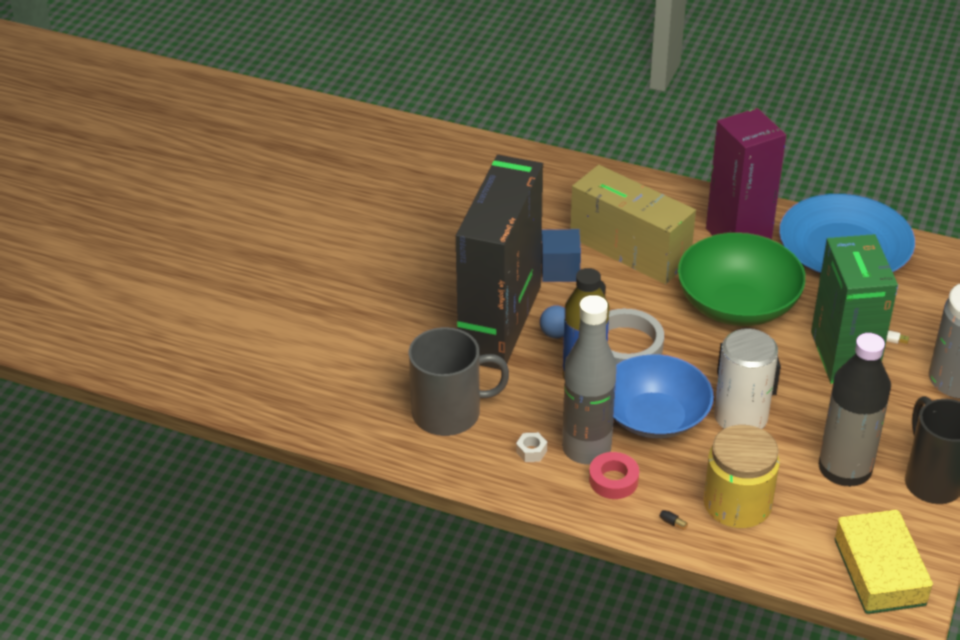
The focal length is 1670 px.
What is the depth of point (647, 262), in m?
2.25
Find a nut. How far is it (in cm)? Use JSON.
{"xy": [528, 452], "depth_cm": 200.2}
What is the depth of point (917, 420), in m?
1.99
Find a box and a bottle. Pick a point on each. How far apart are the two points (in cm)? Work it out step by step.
Box: pixel (500, 256), depth ≈ 200.3 cm
Bottle: pixel (855, 415), depth ≈ 190.0 cm
Difference in the image plane ≈ 44.3 cm
Depth difference = 200.3 - 190.0 = 10.3 cm
Distance = √(difference in the image plane² + depth difference²) = √(44.3² + 10.3²) = 45.5 cm
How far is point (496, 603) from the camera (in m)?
3.01
